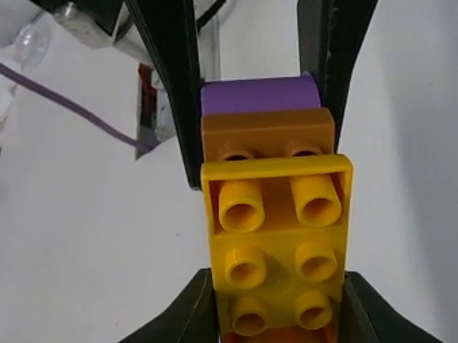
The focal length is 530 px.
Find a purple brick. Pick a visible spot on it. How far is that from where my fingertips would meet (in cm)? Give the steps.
Where the fingertips would meet: at (279, 287), depth ~ 14.9 cm
Purple brick: at (266, 95), depth ~ 14.0 cm
Ahead = object depth - fingertip depth = 14.0 - 14.9 = -0.9 cm
Right of the fingertips ~ -0.3 cm
Down from the fingertips ~ -5.2 cm
Straight-line distance = sqrt(ahead**2 + right**2 + down**2) = sqrt((-0.9)**2 + (-0.3)**2 + (-5.2)**2) = 5.3 cm
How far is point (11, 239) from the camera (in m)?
0.733
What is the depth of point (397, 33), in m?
0.383
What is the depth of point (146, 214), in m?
0.526
